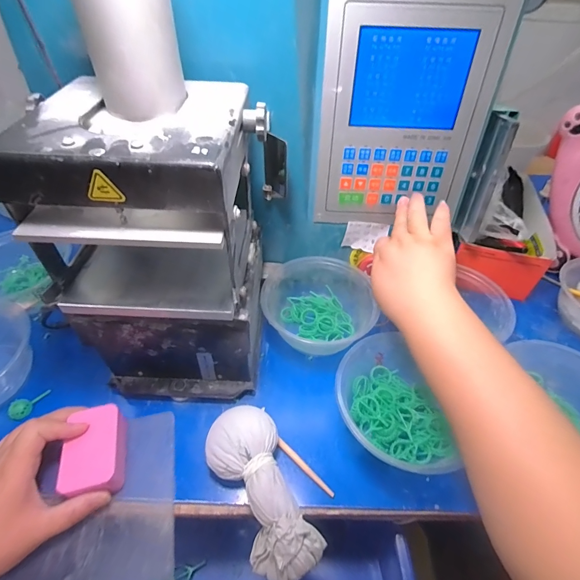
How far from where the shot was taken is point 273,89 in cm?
31.8

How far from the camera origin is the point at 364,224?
422 mm

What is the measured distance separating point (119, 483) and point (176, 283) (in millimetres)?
184

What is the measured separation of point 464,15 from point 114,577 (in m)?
0.543

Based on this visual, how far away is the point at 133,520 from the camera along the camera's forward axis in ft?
0.988

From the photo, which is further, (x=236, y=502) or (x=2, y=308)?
(x=2, y=308)

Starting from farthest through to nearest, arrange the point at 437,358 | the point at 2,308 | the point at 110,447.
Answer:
1. the point at 2,308
2. the point at 110,447
3. the point at 437,358

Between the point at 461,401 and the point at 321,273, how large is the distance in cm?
25.4

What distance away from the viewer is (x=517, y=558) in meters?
0.208

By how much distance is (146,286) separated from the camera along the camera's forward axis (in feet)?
0.948

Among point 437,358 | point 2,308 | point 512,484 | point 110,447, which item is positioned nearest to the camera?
point 512,484

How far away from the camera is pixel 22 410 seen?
35.9cm

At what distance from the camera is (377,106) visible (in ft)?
1.137

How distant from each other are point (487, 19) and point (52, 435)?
51.4cm

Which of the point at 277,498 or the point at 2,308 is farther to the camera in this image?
the point at 2,308

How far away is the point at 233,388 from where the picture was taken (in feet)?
1.232

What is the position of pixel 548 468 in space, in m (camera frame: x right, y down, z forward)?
(0.154, 0.107, 0.211)

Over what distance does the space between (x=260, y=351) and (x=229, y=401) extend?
7.2 cm

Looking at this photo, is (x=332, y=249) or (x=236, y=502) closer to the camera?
(x=236, y=502)

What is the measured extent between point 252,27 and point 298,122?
0.273ft

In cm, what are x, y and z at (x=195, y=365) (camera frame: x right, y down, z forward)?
(-9.7, 7.8, 36.2)

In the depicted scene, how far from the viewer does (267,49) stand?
298mm

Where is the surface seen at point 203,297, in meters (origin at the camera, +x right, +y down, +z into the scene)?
(-0.070, 0.006, 0.286)
